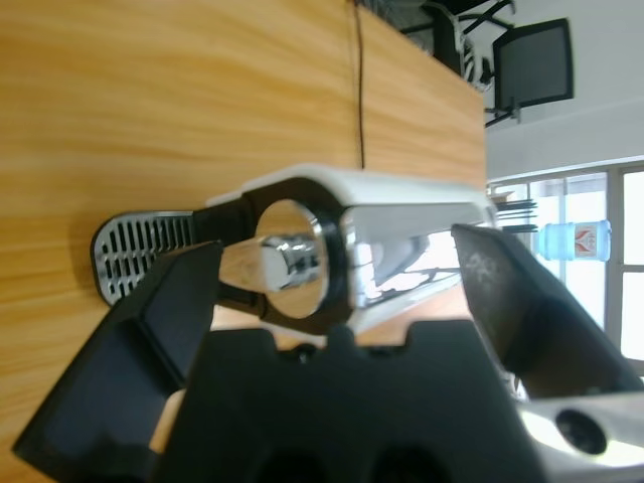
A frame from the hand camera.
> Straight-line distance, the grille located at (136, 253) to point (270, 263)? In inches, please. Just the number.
6.1
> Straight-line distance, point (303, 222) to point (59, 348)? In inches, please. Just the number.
8.7
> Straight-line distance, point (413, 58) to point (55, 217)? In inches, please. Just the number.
25.1
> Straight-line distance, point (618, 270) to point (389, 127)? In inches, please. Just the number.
104.4
